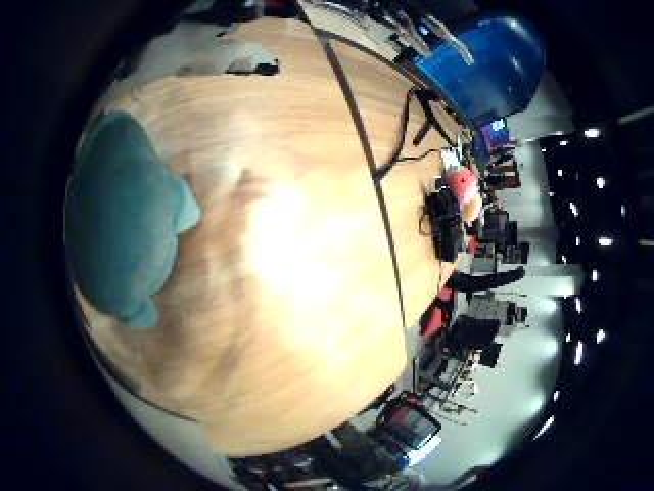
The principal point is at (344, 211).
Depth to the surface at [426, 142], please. ~38.9 cm.
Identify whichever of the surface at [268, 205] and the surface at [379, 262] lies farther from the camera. The surface at [379, 262].
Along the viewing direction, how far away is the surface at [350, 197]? ~16.4 cm.
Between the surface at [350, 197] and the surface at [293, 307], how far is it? ~12.4 cm.
